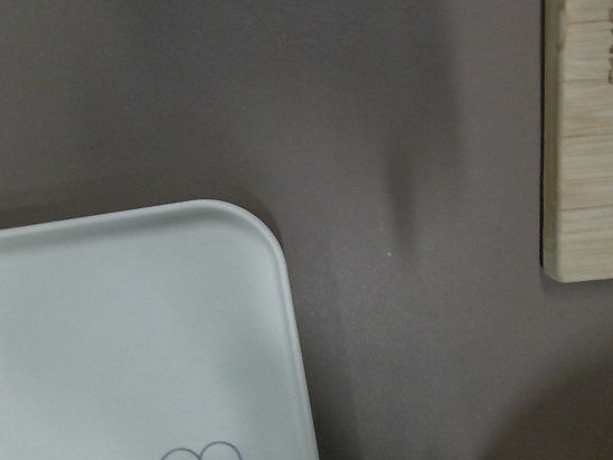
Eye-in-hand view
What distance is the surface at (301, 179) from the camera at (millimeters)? Roughly 228 millimeters.
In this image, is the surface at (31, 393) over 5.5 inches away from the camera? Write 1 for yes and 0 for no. 1
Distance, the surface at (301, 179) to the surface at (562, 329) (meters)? It comes to 0.144 meters.
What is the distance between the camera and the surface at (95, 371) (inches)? It's 9.7 inches away.
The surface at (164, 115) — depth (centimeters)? Estimated at 22.1 centimeters.
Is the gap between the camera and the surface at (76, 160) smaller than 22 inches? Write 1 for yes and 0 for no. 1
